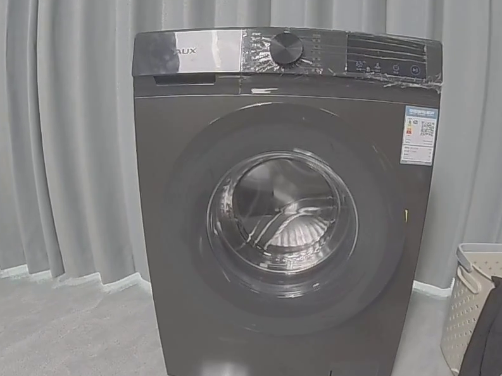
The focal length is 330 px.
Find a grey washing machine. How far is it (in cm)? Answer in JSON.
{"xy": [286, 150], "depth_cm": 58.8}
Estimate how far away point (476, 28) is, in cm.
96.8
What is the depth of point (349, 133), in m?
0.576
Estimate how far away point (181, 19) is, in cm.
97.2
